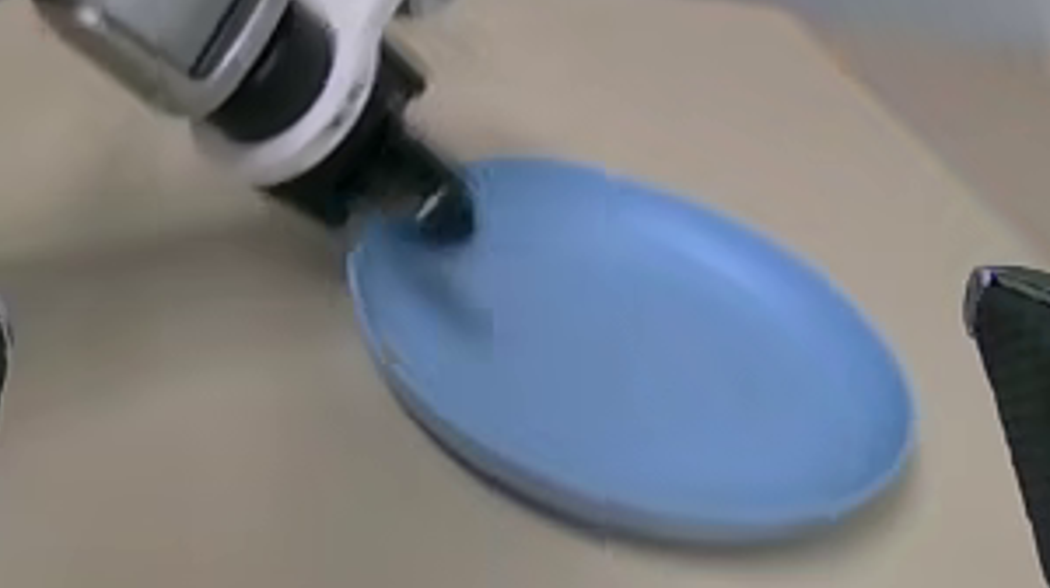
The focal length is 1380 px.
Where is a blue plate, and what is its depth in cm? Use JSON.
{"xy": [617, 355], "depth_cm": 45.8}
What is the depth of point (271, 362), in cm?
42.0
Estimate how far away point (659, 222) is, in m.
0.52
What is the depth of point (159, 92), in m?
0.40
